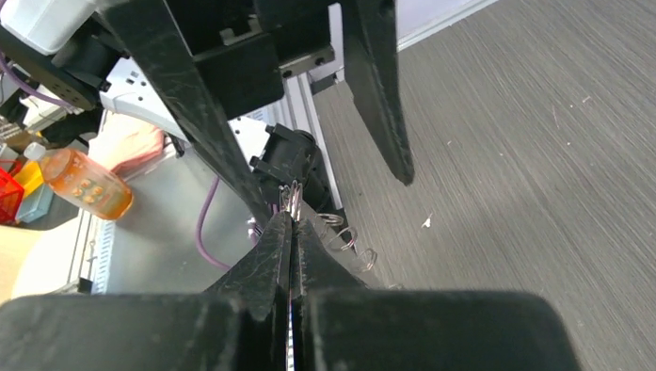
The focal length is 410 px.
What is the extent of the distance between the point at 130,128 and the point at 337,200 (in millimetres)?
574

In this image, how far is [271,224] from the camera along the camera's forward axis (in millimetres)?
132

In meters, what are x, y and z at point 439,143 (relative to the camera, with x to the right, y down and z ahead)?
(0.152, -0.058, 0.574)

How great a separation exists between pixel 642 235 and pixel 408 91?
1.145 feet

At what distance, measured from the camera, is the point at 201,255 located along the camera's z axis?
65.4cm

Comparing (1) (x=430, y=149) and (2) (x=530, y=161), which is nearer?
(2) (x=530, y=161)

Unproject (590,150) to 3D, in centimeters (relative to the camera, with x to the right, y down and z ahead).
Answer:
(30.0, -4.1, 48.4)

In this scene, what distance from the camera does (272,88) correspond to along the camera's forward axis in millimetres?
217

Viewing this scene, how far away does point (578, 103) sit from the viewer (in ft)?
1.70

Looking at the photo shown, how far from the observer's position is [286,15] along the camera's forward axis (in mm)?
181

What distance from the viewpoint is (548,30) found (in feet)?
1.94

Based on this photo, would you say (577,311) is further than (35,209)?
No

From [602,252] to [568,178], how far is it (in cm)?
9.2

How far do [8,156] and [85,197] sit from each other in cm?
289.6

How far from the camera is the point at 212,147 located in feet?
0.56

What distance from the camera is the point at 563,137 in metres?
0.51

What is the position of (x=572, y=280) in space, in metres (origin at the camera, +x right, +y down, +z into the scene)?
(0.246, 0.095, 0.427)

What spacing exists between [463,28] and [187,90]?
60.9 centimetres

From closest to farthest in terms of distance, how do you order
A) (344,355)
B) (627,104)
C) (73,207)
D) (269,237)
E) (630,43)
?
1. (344,355)
2. (269,237)
3. (627,104)
4. (630,43)
5. (73,207)

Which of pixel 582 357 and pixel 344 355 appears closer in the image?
pixel 344 355

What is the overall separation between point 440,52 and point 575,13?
185 millimetres

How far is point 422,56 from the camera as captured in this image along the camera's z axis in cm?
66.8

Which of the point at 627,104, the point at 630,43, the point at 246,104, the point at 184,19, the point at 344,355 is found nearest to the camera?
the point at 344,355
